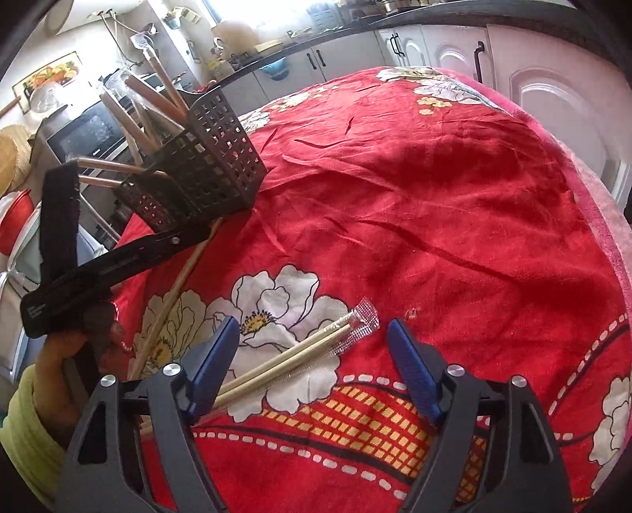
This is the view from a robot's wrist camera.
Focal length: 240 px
How much is the distance from the red tablecloth @ (435,197) to the spot at pixel (338,345) (cm)?
Somewhere around 11.6cm.

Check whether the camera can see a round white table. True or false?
False

